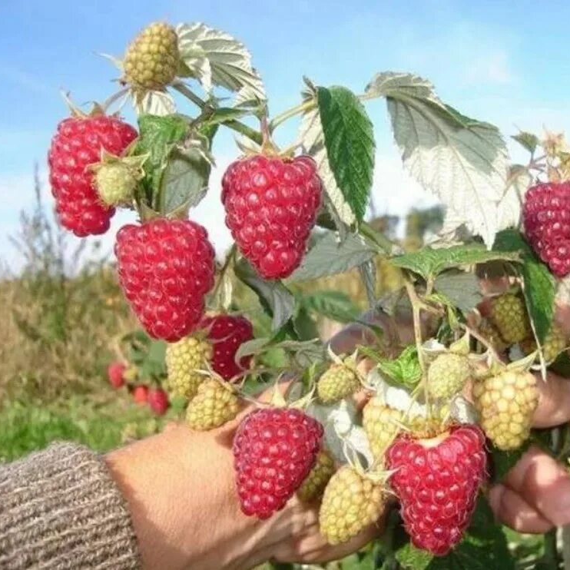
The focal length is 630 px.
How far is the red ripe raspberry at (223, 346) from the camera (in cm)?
20.6
